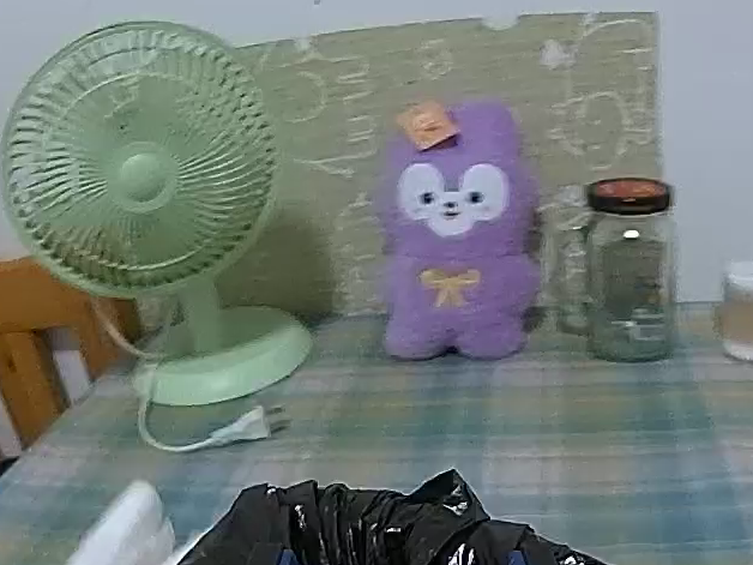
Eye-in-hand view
Query: Suppose the green fan is centered in the frame; which way should the camera turn to center the purple plush toy instead, right or left?
[A] left
[B] right
Result: B
Query: Which side, right or left, should the arm veer to avoid clipping the green fan?
[A] right
[B] left
Result: A
